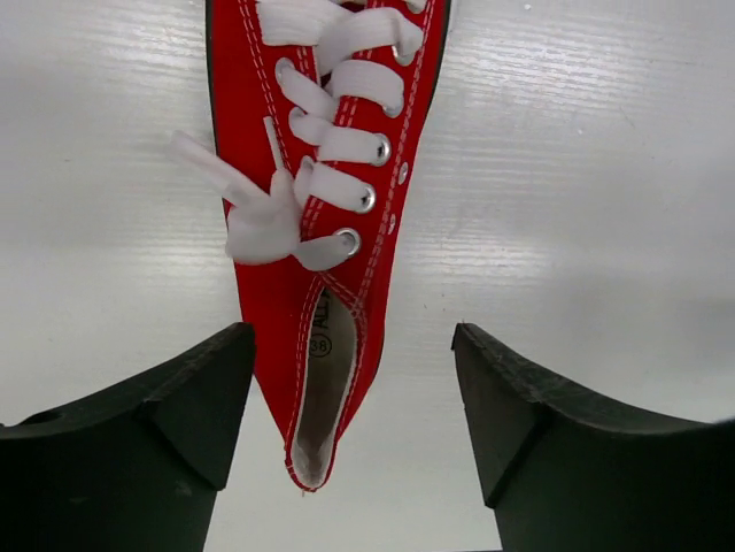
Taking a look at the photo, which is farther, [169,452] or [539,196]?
[539,196]

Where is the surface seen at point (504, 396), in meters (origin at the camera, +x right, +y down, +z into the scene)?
(0.029, 0.024, 0.097)

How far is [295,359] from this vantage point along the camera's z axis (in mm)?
160

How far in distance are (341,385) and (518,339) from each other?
12.2cm

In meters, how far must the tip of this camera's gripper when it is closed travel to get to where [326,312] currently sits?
0.014

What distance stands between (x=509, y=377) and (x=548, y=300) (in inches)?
6.26

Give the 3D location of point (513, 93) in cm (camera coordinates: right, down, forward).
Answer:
(6.3, -8.3, 19.8)

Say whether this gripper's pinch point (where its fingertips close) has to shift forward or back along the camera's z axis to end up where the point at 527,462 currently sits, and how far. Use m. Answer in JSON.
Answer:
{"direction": "back", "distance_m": 0.066}

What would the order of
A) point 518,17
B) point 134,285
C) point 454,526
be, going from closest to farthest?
point 518,17 → point 134,285 → point 454,526

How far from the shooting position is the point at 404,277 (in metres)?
0.226

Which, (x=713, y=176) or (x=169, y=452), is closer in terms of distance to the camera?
(x=169, y=452)

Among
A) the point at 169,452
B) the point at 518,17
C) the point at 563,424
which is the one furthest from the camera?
the point at 518,17

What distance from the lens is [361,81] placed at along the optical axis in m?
0.130

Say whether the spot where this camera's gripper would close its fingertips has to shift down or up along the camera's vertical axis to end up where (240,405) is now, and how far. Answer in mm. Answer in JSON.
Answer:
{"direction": "down", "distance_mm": 22}

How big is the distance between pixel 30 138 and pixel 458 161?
18.4 cm

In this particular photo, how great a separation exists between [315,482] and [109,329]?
0.131m

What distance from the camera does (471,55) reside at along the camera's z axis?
0.190 meters

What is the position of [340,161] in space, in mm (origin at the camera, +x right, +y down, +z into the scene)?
(-9, -36, 135)

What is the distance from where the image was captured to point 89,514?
66 mm

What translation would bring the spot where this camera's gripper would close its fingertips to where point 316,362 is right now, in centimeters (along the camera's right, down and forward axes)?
(-1.4, 1.3, 1.3)

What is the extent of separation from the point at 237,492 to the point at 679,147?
0.998 feet

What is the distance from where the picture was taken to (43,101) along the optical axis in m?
0.181

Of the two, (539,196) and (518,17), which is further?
(539,196)

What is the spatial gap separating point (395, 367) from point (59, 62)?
204 millimetres

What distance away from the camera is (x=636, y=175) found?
0.217 metres

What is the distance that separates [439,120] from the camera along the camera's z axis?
199 millimetres

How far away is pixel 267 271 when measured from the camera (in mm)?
154
